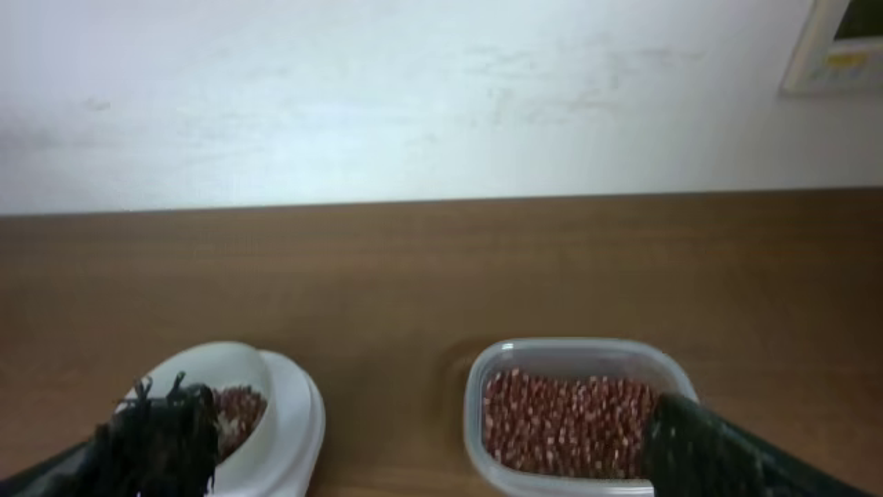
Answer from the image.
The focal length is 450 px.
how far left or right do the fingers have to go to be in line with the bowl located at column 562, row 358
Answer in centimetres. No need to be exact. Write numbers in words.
ten centimetres right
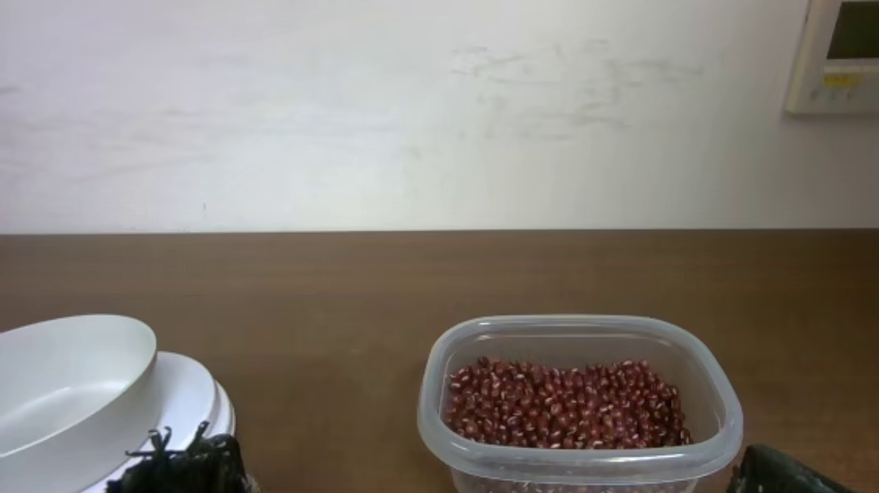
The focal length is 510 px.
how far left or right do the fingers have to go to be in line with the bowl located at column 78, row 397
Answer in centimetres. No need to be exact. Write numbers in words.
twenty-five centimetres left
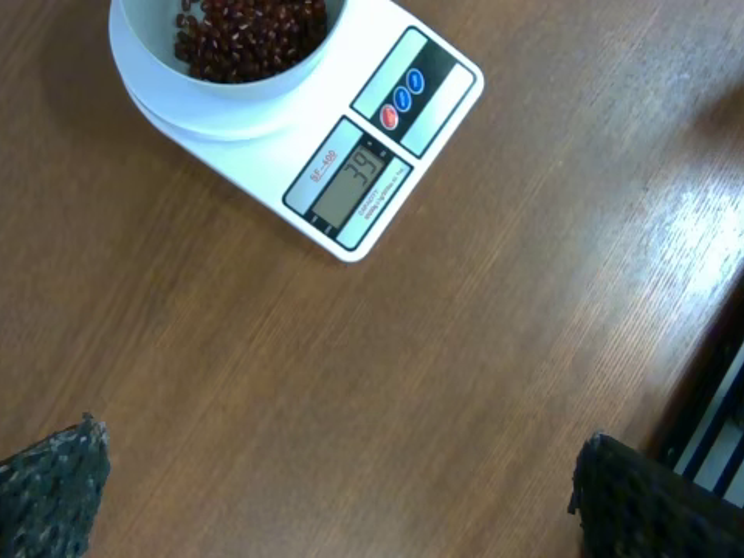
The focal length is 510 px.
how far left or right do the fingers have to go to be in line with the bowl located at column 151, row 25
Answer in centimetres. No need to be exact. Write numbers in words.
eleven centimetres left
